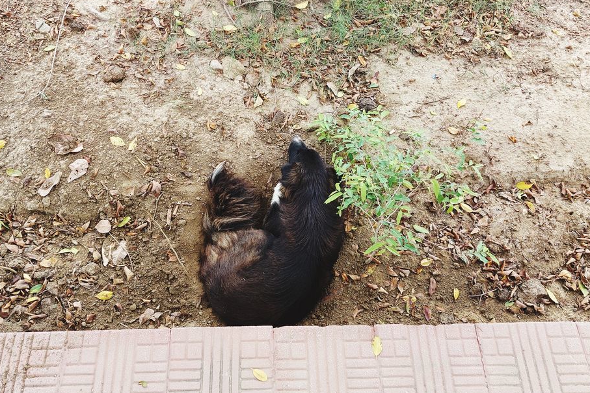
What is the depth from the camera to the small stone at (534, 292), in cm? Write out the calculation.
Edges: (519, 298), (542, 284)
Actual span parallel to the image plane: about 17.2 cm
Span in pixels = sqrt((542 - 519)^2 + (298 - 284)^2) = 27 px
Focal length: about 500 px
Depth = focal length * actual span / span in pixels = 500 * 17.2 / 27 = 318.5 cm
